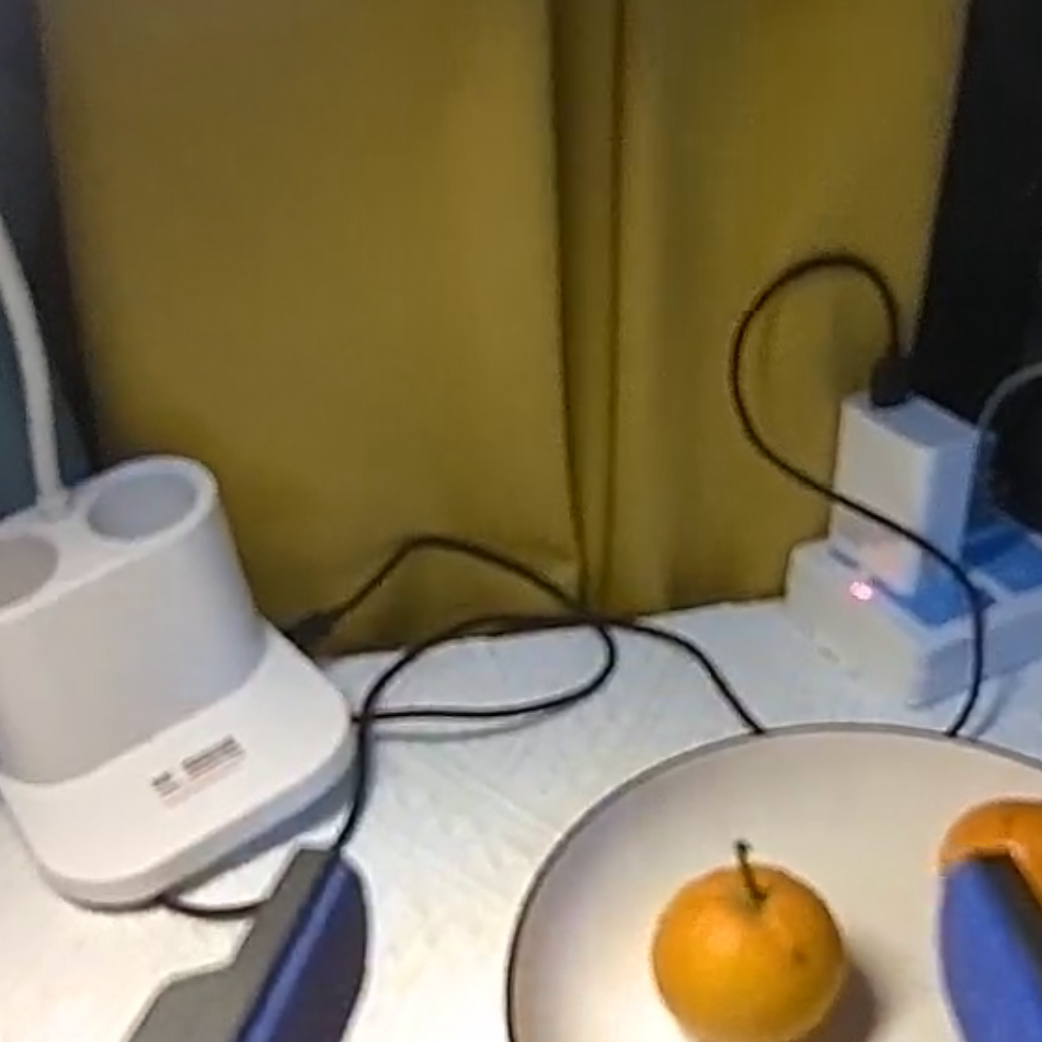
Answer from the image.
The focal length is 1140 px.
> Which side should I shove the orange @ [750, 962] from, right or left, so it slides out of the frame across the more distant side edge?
right
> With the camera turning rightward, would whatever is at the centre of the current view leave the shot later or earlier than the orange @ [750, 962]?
earlier
